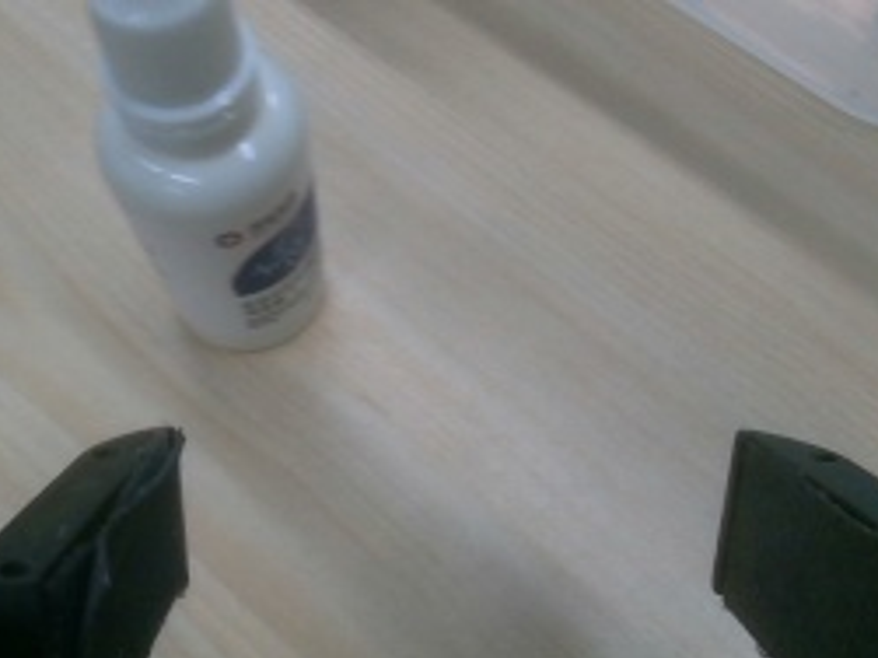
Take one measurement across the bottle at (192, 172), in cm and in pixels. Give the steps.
Physical span ≈ 2.8 cm
Endpoints: (108, 182), (310, 160)
Span in pixels = √((310 − 108)² + (182 − 160)²) = 203 px
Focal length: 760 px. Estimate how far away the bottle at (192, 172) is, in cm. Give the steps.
Depth = focal length × physical span / span in pixels = 760 × 2.8 / 203 = 10.5 cm
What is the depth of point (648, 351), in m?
0.149
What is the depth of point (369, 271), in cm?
15.4
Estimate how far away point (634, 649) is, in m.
0.133
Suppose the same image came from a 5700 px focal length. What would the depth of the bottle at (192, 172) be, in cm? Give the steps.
Depth = focal length × physical span / span in pixels = 5700 × 2.8 / 203 = 78.6 cm
